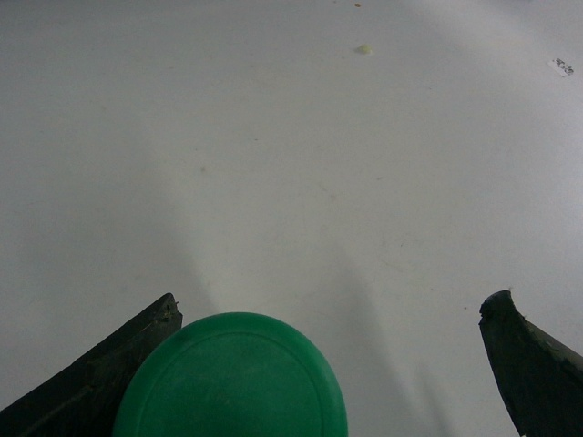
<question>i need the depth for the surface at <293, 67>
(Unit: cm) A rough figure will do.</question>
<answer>23 cm.</answer>
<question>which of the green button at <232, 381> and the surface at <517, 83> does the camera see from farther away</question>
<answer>The surface at <517, 83>.</answer>
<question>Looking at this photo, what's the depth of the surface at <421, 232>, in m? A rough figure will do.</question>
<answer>0.17 m.</answer>
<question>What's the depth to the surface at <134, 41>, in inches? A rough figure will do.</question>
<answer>9 in.</answer>
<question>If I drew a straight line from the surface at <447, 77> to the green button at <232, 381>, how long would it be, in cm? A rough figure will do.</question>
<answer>25 cm.</answer>
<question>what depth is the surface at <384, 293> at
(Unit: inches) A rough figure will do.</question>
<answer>6 in.</answer>
